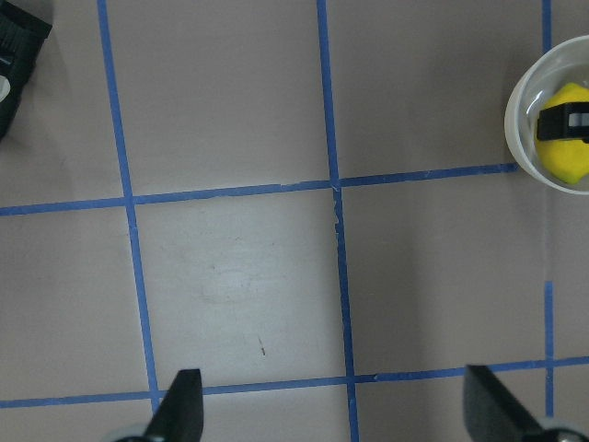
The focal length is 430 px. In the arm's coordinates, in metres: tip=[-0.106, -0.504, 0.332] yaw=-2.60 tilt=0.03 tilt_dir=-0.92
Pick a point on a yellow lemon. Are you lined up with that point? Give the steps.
Yellow lemon: at (565, 158)
Where the gripper would land: (310, 247)
Gap right in the picture ≈ 0.259 m
Gap up in the picture ≈ 0.093 m
Picture right, in the arm's axes = (cos(yaw), sin(yaw)) = (cos(-2.60), sin(-2.60)) = (-0.857, -0.516)
Picture up, in the arm's axes = (-sin(yaw), cos(yaw)) = (0.516, -0.857)
Move = gap right * picture right + gap up * picture up = 0.259 * (-0.857, -0.516) + 0.093 * (0.516, -0.857) = (-0.174, -0.213) m
Target = tip + move = (-0.106, -0.504) + (-0.174, -0.213) = (-0.280, -0.717) m
Length of the move = sqrt((-0.174)^2 + (-0.213)^2) = 0.275 m
Lined up (within 0.02 m)? 0.275 >= 0.02, so no
